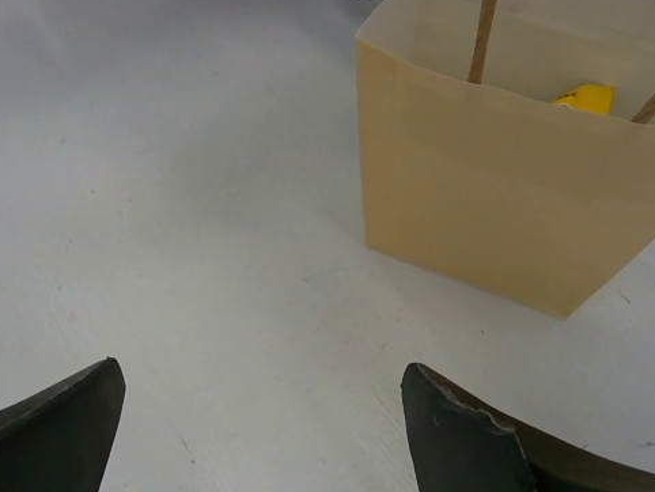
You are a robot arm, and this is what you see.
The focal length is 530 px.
Q1. I need to center on the bag near (526, 199). Shift left or right?
A1. right

Q2. How far is the bag near (526, 199) beyond where the jaws currently end, along the gripper axis? Measure in cm. Just the number.
A2. 12.4

